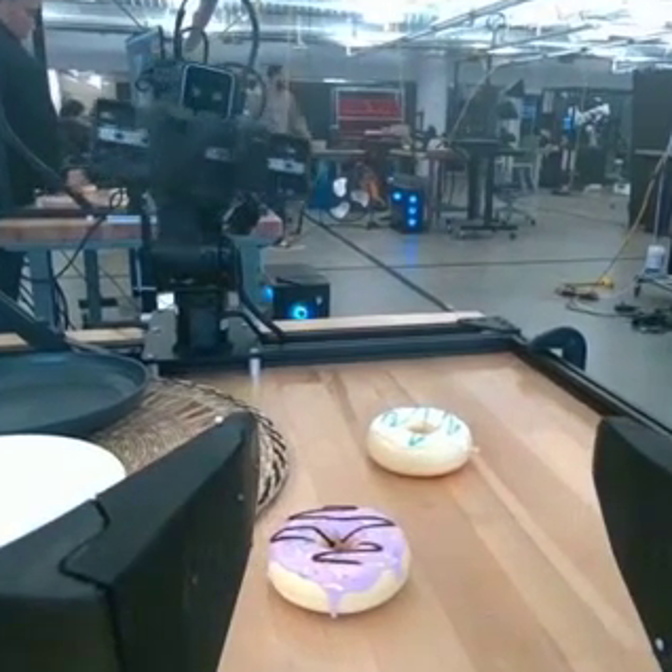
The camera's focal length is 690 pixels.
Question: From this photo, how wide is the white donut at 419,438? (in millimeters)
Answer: Something like 84 mm.

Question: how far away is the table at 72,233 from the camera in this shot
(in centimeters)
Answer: The camera is 201.1 cm from the table at 72,233.

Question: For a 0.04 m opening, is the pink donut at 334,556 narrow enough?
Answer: nope

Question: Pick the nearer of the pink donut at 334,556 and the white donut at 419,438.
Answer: the pink donut

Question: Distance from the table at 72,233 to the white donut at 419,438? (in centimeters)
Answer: roughly 177.4 cm

